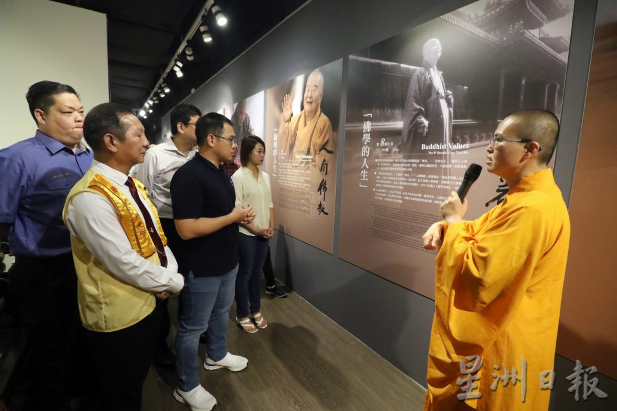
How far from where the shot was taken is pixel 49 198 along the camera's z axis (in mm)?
1445

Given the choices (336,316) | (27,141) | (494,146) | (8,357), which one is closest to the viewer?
(494,146)

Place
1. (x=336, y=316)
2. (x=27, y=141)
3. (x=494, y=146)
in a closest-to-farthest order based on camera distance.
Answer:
(x=494, y=146) → (x=27, y=141) → (x=336, y=316)

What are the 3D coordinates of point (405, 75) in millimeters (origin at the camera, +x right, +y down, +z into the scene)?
(653, -872, 1838)

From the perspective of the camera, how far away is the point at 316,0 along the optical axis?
2.63 meters

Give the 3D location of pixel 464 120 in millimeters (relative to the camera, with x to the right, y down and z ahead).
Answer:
(880, -478, 1544)

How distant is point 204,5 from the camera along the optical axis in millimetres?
3793

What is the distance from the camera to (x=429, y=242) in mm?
1230

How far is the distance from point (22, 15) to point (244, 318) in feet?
11.3

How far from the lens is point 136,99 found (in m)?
11.0

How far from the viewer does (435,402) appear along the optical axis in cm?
112

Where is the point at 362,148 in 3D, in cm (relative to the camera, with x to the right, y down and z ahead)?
(44, -46, 220)

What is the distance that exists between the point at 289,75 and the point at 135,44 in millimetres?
4952

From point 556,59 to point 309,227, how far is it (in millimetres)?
2209

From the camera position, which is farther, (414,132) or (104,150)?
(414,132)

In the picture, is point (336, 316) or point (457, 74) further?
point (336, 316)

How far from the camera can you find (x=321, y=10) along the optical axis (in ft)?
8.45

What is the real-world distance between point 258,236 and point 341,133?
3.89ft

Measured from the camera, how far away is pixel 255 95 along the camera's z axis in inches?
152

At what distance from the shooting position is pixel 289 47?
3.08 meters

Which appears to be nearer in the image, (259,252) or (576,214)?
(576,214)

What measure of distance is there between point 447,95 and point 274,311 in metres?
2.45

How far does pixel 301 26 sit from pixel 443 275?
112 inches
